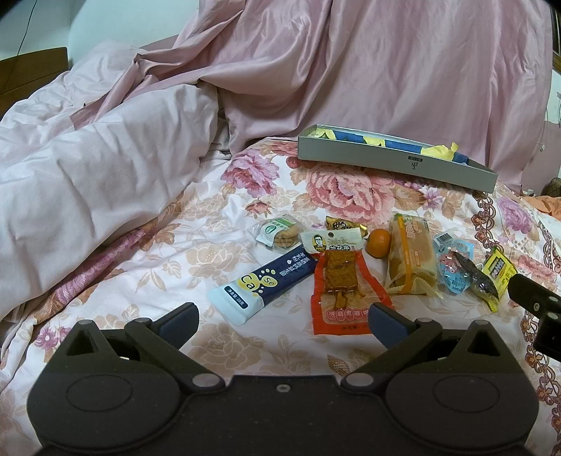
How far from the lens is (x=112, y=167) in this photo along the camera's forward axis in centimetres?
25.2

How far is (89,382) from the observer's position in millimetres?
47

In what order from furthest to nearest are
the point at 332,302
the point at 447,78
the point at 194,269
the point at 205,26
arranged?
the point at 447,78 > the point at 205,26 > the point at 194,269 > the point at 332,302

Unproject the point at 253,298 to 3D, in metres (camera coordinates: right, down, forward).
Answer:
(-0.028, 0.052, 0.235)

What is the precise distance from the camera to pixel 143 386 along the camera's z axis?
0.05 metres

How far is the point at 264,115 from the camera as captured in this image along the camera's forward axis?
0.55 m

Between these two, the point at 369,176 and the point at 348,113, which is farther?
the point at 348,113

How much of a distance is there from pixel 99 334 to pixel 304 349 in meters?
0.17

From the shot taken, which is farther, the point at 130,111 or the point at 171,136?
the point at 171,136

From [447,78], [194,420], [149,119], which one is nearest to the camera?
[194,420]

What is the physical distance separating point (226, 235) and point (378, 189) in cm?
24.6

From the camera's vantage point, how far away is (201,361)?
0.19 m

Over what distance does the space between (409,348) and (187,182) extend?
40.7 centimetres

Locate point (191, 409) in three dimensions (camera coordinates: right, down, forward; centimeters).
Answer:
(-2.1, 3.8, 4.8)

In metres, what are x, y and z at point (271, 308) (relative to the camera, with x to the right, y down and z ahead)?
(-0.011, 0.064, 0.245)

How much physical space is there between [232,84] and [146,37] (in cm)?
65.1

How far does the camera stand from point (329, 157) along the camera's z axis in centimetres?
37.8

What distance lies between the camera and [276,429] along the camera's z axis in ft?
0.14

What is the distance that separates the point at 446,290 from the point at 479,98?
0.65 metres

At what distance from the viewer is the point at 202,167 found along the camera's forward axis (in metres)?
0.48

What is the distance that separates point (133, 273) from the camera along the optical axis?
25.3 cm

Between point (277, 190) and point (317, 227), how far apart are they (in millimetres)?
107

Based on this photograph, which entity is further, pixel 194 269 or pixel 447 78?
pixel 447 78
